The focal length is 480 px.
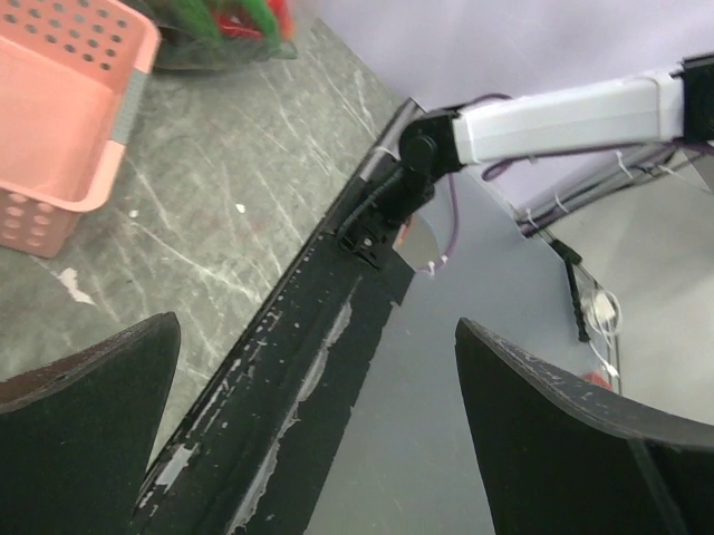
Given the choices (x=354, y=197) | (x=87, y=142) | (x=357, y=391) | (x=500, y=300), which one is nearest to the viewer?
(x=87, y=142)

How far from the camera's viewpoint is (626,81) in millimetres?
422

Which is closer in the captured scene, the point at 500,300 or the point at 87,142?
the point at 87,142

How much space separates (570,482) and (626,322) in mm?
1149

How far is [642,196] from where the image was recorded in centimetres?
91.0

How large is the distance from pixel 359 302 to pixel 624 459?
0.451m

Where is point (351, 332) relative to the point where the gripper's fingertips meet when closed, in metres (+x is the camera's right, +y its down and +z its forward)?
(0.007, 0.047, 0.338)

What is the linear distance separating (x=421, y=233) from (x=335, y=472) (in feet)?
1.125

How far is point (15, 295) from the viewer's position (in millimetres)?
312

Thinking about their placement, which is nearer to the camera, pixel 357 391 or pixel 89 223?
pixel 89 223

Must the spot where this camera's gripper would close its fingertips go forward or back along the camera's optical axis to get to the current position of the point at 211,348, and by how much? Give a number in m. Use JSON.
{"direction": "forward", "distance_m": 0.238}

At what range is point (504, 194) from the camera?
2.816 feet

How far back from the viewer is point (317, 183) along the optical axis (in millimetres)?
566

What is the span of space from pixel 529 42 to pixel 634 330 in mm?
698

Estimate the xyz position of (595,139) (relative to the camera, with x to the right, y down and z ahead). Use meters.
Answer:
(0.215, -0.115, 0.443)

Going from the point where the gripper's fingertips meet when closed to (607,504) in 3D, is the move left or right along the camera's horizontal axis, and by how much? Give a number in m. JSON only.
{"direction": "right", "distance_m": 0.047}

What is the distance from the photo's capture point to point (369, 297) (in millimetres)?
526

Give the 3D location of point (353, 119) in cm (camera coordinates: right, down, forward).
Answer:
(-0.6, -20.8, 68.0)

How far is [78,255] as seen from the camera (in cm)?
35.1

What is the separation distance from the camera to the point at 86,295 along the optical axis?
0.342m

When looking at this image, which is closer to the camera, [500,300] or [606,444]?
[606,444]

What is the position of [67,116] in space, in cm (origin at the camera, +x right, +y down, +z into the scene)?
(-24.5, -12.8, 39.4)

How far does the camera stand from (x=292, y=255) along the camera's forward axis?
0.488 m

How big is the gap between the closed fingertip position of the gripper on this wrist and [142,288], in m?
0.273

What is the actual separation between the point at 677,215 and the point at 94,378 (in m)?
1.049

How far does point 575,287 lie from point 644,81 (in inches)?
20.35

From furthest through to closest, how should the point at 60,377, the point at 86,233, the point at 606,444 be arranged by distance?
the point at 86,233
the point at 60,377
the point at 606,444
